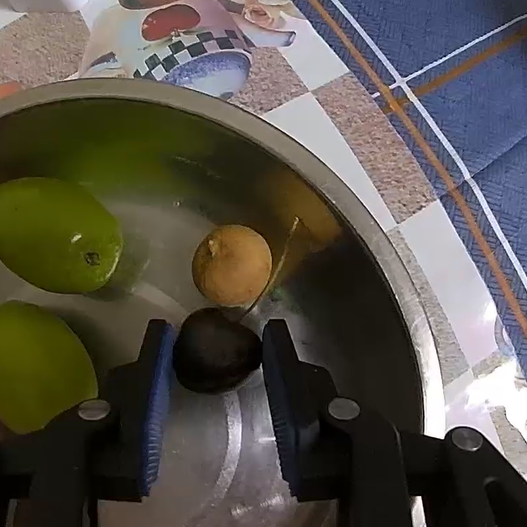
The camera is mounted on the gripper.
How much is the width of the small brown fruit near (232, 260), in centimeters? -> 2.4 centimeters
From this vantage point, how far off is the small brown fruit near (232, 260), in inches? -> 4.9 inches
